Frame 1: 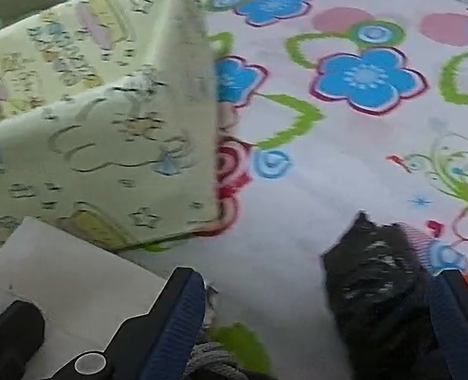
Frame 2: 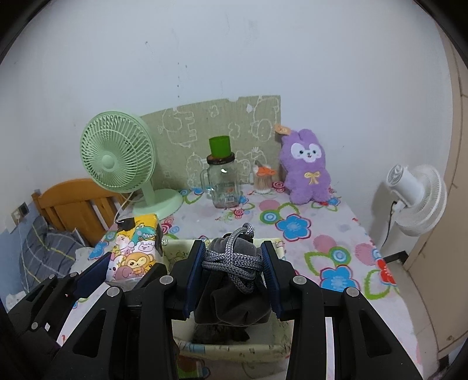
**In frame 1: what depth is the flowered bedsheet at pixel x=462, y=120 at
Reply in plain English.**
Relative to the camera, the flowered bedsheet at pixel x=462, y=120 sits at a depth of 9.2 inches.

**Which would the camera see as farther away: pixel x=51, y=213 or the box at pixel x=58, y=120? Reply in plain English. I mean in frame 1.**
Between pixel x=51, y=213 and the box at pixel x=58, y=120, the more distant from the lens is pixel x=51, y=213.

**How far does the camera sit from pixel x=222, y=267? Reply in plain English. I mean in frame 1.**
The camera is separated from pixel x=222, y=267 by 8.3 inches.

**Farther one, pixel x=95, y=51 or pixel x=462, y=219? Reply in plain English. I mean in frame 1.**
Between pixel x=462, y=219 and pixel x=95, y=51, the one that lies farther from the camera is pixel x=95, y=51.

